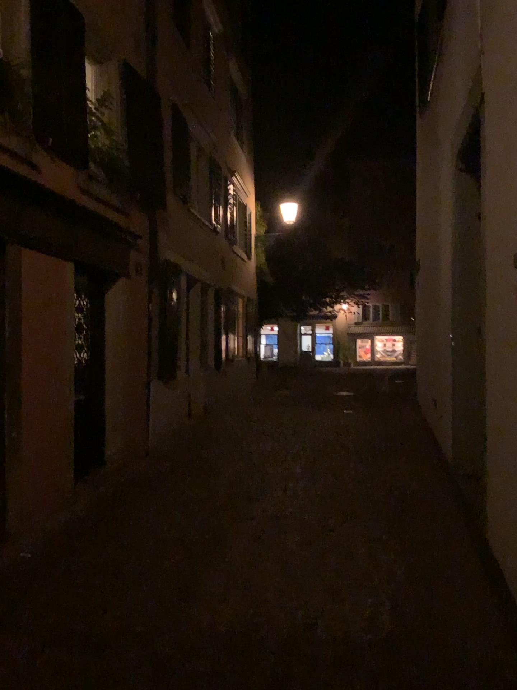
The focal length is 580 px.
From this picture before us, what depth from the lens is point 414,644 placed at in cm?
279

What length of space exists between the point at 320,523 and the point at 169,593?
4.82ft

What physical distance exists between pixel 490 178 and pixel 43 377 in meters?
3.46

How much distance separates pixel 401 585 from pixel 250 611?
0.92m

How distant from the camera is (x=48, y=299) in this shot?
14.9 ft

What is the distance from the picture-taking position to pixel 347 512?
4.67 metres

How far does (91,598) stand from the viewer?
10.9 ft

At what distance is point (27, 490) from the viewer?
4.23 metres

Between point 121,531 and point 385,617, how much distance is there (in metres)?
2.14

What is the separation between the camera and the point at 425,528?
4250mm

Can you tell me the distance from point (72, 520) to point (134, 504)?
590 mm

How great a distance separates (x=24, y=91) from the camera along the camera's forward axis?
3.88m

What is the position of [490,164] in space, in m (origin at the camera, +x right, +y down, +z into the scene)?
(1.39, -1.03, 3.44)

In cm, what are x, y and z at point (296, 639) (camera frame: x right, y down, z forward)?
(19, 151, 288)

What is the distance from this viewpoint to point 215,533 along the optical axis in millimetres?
4316

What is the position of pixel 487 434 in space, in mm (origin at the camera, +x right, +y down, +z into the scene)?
(1403, 588, 3508)

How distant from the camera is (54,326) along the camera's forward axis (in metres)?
4.63
